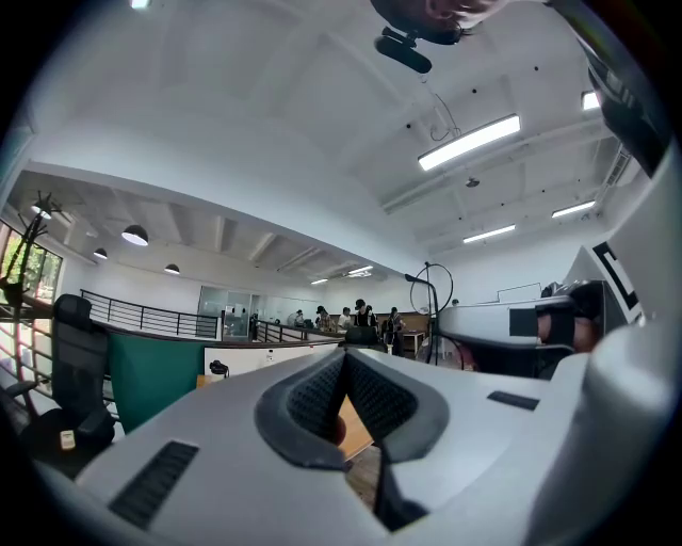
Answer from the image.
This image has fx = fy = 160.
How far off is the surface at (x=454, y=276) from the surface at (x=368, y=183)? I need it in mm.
3647 millimetres or so.

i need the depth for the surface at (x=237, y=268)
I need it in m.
Approximately 5.361 metres.

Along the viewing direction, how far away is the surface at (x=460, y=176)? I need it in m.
Maybe 2.169 metres.

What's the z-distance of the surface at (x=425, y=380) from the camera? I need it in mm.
Close to 61 millimetres.

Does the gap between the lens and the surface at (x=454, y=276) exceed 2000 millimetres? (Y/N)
Y

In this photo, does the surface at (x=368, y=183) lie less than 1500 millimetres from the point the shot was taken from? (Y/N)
N

